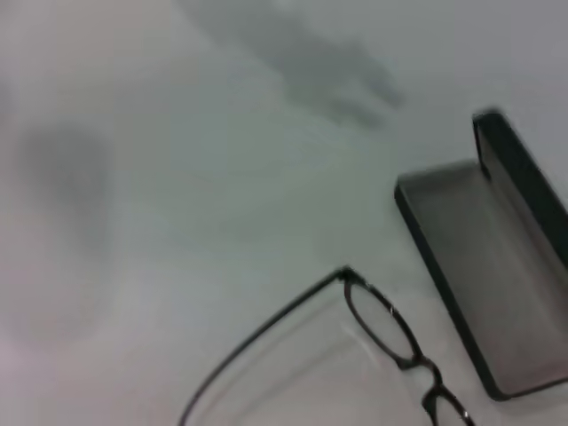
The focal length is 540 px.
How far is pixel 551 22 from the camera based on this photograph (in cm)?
47.6

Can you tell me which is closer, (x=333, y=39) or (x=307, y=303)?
(x=307, y=303)

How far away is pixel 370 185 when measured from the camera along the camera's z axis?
0.386m

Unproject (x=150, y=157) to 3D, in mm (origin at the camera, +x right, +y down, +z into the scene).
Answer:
(-102, -41, 393)

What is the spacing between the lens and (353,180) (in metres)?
0.388

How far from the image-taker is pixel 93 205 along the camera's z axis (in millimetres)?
370

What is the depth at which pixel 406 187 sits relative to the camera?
375 mm

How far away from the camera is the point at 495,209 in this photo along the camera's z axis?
1.201 ft

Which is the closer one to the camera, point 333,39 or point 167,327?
point 167,327

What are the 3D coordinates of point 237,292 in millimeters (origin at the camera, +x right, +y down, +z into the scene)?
(-34, 50, 343)

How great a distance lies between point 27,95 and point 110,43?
8.2 centimetres

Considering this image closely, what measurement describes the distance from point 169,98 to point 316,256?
178 mm

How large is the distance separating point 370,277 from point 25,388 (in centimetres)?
21.7

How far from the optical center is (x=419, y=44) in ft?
1.509

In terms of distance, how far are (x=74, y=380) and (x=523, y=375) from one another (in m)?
0.262

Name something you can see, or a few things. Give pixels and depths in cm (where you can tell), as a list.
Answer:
- open case (497,267): 35.0 cm
- glasses (348,280)

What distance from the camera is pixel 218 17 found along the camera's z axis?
1.550ft

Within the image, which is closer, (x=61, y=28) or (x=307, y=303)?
(x=307, y=303)
